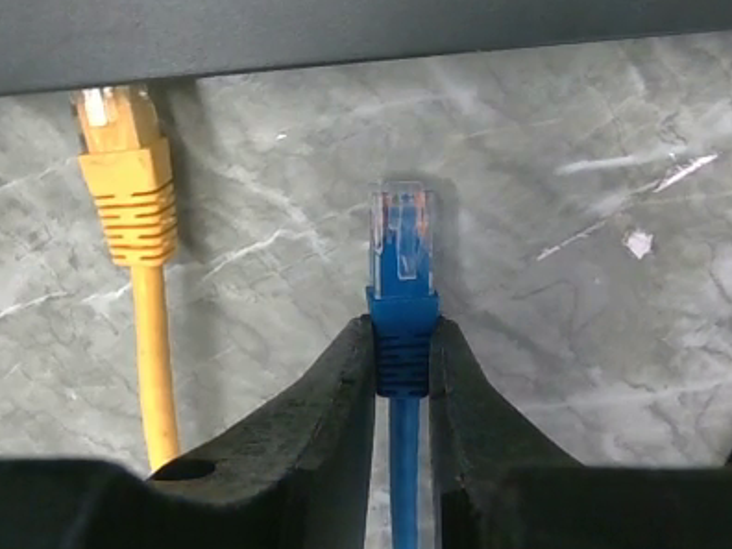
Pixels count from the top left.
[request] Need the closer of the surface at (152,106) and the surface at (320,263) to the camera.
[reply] the surface at (152,106)
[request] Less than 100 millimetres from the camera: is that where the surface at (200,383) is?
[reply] no
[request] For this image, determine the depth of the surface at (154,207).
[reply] 131 millimetres
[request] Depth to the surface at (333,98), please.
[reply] 137 millimetres
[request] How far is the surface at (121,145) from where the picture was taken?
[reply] 126 millimetres
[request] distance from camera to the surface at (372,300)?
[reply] 139 millimetres
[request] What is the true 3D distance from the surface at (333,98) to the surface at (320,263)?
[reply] 34 millimetres
